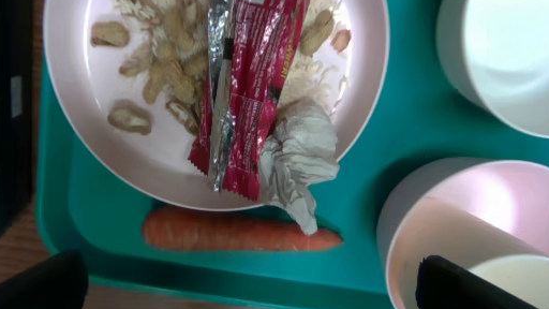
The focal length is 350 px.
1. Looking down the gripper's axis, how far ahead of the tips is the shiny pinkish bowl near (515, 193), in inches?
5 in
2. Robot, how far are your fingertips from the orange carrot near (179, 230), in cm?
12 cm
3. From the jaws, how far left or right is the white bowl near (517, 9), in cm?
16 cm right
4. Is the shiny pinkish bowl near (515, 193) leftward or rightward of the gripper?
right
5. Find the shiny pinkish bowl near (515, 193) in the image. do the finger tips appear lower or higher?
lower
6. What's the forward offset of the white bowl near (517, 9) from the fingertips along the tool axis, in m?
0.15 m
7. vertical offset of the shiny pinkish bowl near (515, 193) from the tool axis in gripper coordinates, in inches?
2 in down
